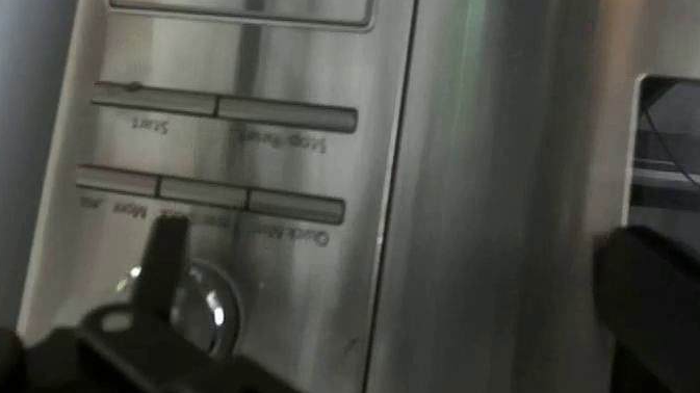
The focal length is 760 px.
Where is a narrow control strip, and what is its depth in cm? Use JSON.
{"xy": [114, 95], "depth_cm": 19.9}
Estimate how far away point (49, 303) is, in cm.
19.6
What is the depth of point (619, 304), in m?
0.151
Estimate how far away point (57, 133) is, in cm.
20.3
